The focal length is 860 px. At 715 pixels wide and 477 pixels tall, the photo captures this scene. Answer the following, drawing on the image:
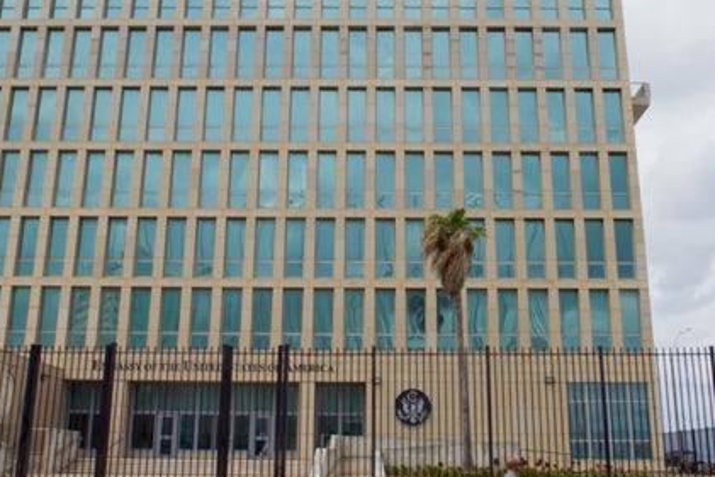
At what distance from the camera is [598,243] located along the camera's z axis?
150 feet

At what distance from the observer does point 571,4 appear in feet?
162

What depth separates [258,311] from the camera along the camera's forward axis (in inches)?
1774

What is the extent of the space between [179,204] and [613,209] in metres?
23.5

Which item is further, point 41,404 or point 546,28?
point 546,28

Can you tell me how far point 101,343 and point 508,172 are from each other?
23514 mm

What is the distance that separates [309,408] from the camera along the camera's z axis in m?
43.3

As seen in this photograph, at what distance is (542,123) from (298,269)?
620 inches

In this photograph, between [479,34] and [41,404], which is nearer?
[41,404]

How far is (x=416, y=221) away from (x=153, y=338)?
15.1 meters

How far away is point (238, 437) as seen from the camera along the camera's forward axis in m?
44.1

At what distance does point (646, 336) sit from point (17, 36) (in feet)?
127

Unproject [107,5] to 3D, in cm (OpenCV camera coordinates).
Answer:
(-1468, -1369, 5006)

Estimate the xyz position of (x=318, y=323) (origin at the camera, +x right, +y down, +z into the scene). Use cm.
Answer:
(-202, 439, 4473)

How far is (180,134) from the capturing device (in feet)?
157

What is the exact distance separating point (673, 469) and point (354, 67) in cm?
3522

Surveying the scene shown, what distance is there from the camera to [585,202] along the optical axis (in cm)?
4612

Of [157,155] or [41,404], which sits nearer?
[41,404]

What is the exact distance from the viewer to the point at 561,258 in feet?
149

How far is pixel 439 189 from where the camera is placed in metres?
46.5

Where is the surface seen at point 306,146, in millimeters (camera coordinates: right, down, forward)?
(-2815, -5085, 47272)
